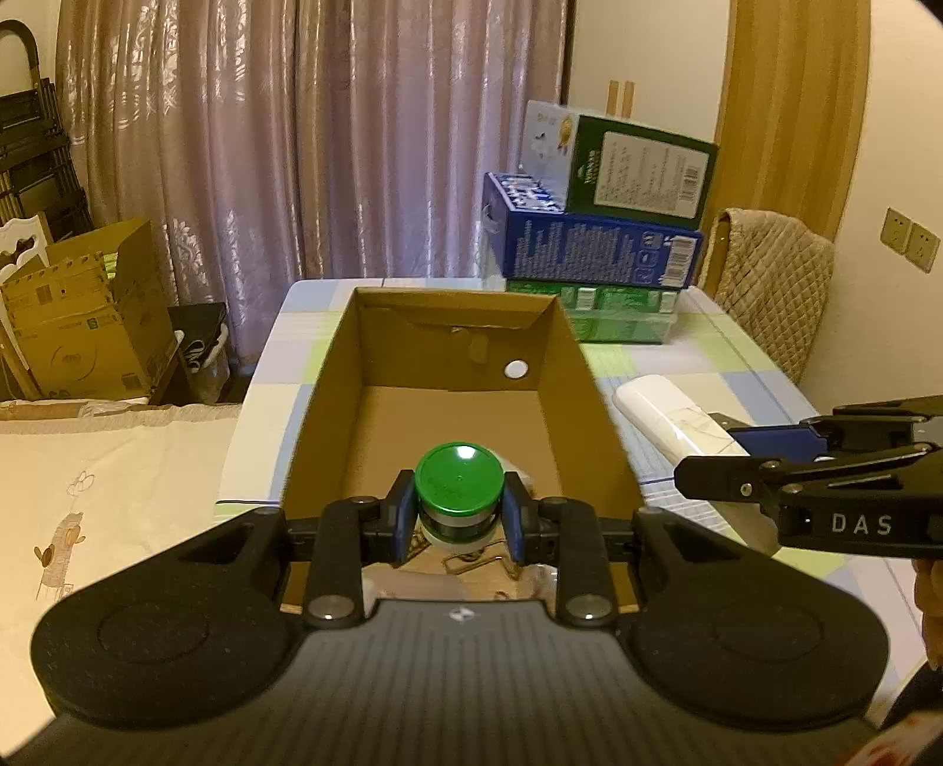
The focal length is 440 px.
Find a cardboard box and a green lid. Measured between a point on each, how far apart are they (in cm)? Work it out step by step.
Cardboard box: at (597, 163), depth ≈ 45.4 cm
Green lid: at (460, 477), depth ≈ 13.9 cm
Difference across the image ≈ 32.0 cm
Depth difference = 45.4 - 13.9 = 31.5 cm
Total distance = √(difference across the image² + depth difference²) = √(32.0² + 31.5²) = 44.9 cm
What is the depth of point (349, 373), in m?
0.423
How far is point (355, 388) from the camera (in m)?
0.452
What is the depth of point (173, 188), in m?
1.213
